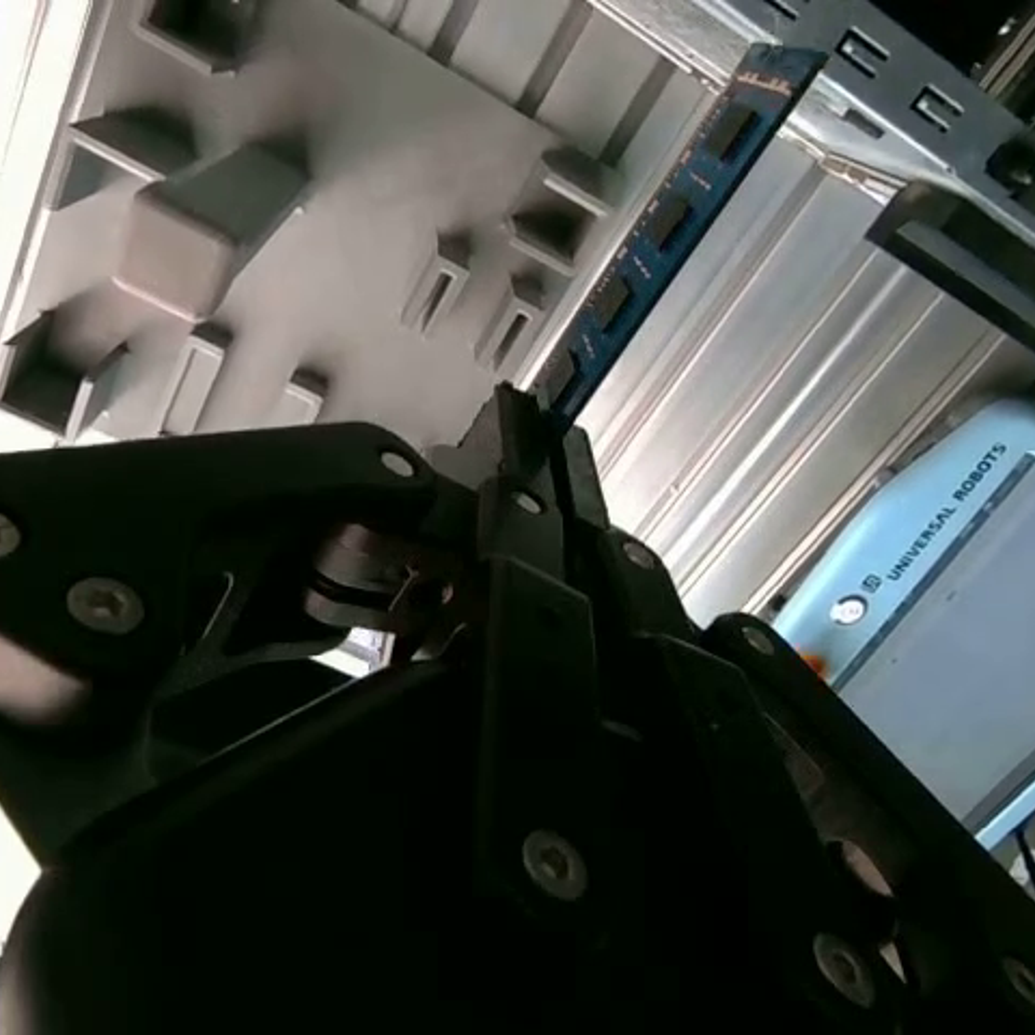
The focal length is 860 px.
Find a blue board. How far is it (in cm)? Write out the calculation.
Position in the image: (770, 76)
Edge pixels: (544, 407), (791, 50)
Span in the image = √((791 - 544)² + (407 - 50)²) = 434 px
Physical span ≈ 7.4 cm
Distance = focal length × physical span / span in the image = 860 × 7.4 / 434 = 14.7 cm
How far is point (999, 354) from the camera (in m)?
0.39
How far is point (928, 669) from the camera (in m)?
0.45
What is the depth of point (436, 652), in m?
0.11
